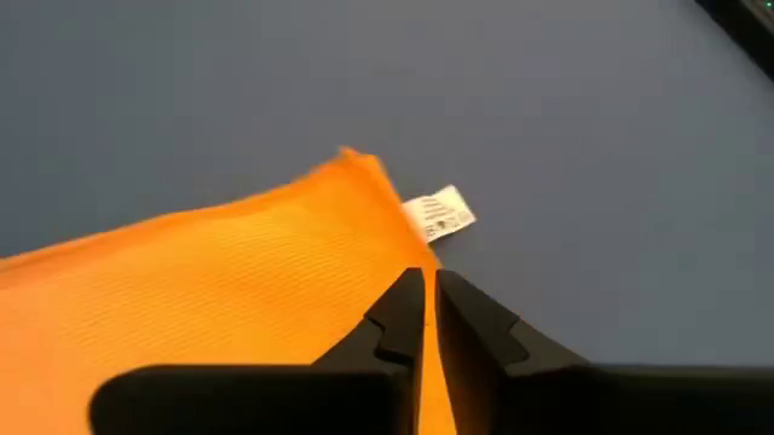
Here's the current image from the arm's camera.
Which half, bottom or top, does the cloth near column 237, row 283 occupy after the frame is given a three-quarter turn anticlockwise? -> top
Would it be wrong to say the part of the cloth near column 237, row 283 is in the left half of the picture? -> no
